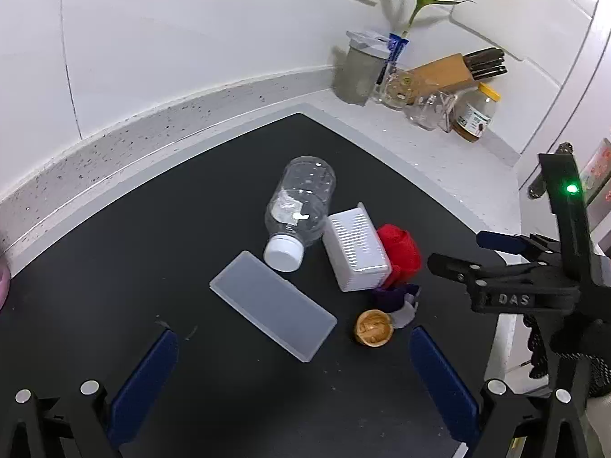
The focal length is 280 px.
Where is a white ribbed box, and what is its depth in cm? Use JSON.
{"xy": [357, 250], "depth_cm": 24.0}
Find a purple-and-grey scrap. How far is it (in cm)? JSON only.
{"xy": [399, 306], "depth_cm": 22.8}
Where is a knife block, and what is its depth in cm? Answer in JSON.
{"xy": [449, 74], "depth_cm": 48.8}
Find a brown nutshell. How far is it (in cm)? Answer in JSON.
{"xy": [373, 327], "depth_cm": 23.2}
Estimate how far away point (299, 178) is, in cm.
26.4
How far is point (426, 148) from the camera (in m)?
0.502
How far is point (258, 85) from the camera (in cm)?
40.0
